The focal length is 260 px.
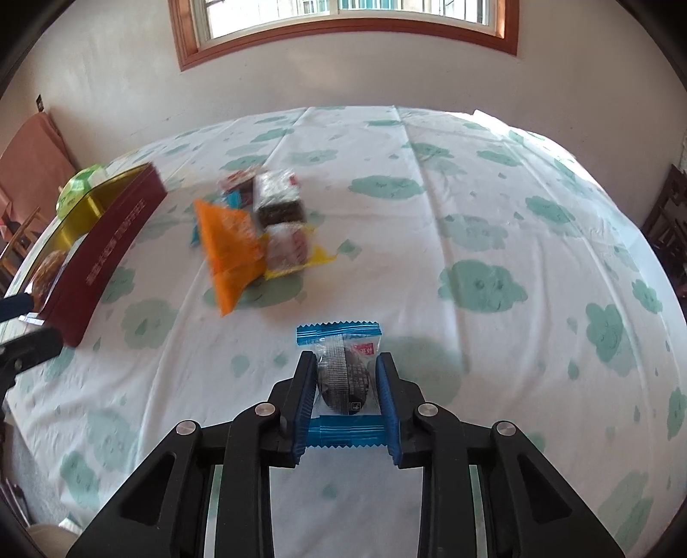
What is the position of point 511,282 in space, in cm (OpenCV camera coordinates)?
(11.7, -0.6, 15.9)

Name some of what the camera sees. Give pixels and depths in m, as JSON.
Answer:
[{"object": "worktop", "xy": [472, 215], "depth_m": 0.204}, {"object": "blue snack packet", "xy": [341, 365], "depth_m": 0.110}]

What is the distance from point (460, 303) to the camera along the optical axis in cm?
15.2

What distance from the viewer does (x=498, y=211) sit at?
0.208 metres

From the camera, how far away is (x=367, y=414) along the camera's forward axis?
0.104 m

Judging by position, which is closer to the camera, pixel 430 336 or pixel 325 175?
pixel 430 336

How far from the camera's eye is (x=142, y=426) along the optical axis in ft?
0.354

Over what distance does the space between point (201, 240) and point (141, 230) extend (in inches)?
4.37

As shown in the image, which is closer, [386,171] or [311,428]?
[311,428]

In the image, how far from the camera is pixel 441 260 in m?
0.173

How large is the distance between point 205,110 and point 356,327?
143.1 cm

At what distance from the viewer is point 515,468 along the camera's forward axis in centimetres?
4.8

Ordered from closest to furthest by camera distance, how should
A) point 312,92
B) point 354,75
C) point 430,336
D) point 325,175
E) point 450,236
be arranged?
point 430,336 → point 450,236 → point 325,175 → point 354,75 → point 312,92

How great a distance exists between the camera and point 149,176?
0.758 ft

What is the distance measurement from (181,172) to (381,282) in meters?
0.345

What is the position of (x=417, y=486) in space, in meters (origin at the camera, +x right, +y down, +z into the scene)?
(0.033, 0.089, 0.093)

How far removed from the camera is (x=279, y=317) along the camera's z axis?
153mm

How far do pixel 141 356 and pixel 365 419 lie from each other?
0.151 meters
